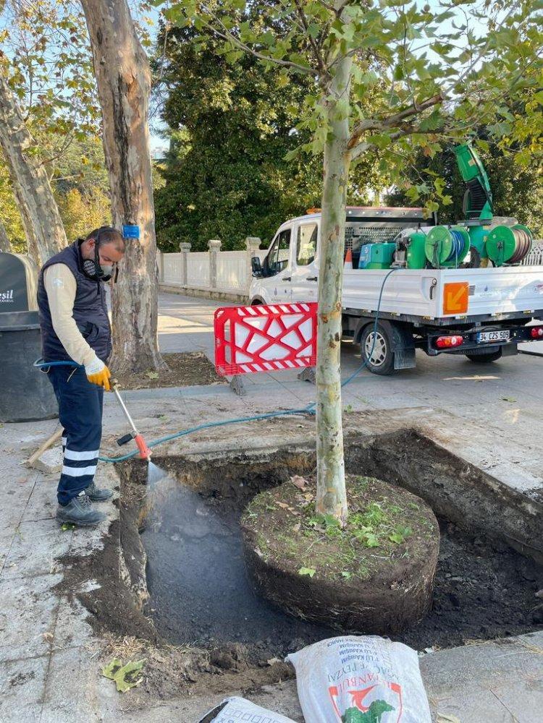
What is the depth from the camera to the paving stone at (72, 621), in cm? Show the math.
Opposite edges: (66, 598), (66, 650)
Real size across the line of sight ≈ 25.5 cm
Size in the image = 650 − 598 = 52 px
Focal length ≈ 540 px
Distance from the camera = focal length × real size / size in the image = 540 × 25.5 / 52 = 264.8 cm
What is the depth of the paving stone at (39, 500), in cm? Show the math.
Opposite edges: (36, 471), (36, 521)
Real size across the line of sight ≈ 37.6 cm
Size in the image = 521 − 471 = 50 px
Distance from the camera = focal length × real size / size in the image = 540 × 37.6 / 50 = 406.1 cm
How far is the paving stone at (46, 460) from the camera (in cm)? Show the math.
Opposite edges: (34, 461), (62, 461)
Real size across the line of sight ≈ 23.8 cm
Size in the image = 62 − 34 = 28 px
Distance from the camera = focal length × real size / size in the image = 540 × 23.8 / 28 = 459.0 cm
